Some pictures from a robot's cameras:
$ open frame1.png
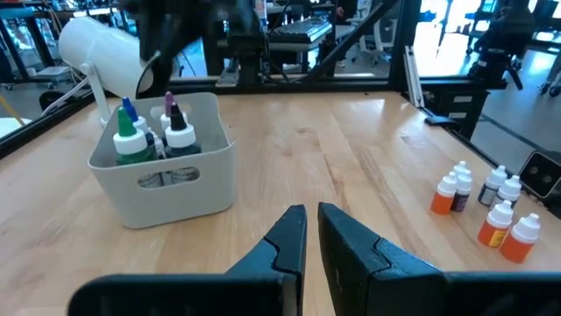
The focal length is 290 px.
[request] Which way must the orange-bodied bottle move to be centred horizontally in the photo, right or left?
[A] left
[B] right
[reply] [A] left
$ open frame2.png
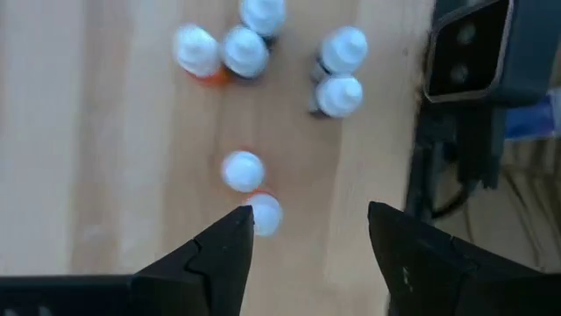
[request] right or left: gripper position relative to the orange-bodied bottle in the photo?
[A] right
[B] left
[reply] [A] right
